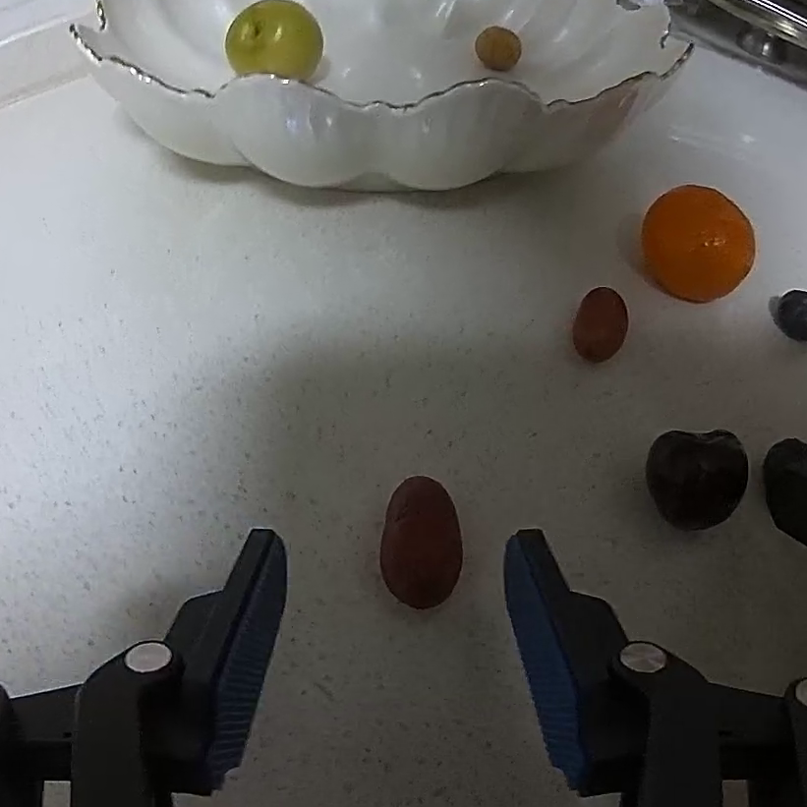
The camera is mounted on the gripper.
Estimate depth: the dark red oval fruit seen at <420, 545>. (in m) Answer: I'd estimate 0.135m.
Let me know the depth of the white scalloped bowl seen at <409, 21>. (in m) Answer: About 0.332m from the camera.
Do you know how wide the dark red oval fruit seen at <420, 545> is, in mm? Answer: 19mm, roughly.
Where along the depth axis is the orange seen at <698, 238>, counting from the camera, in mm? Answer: It's roughly 191mm from the lens.
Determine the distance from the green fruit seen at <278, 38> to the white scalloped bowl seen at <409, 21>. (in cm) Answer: Best guess: 12.7cm.
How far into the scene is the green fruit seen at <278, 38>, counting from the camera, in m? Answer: Maybe 0.247m.
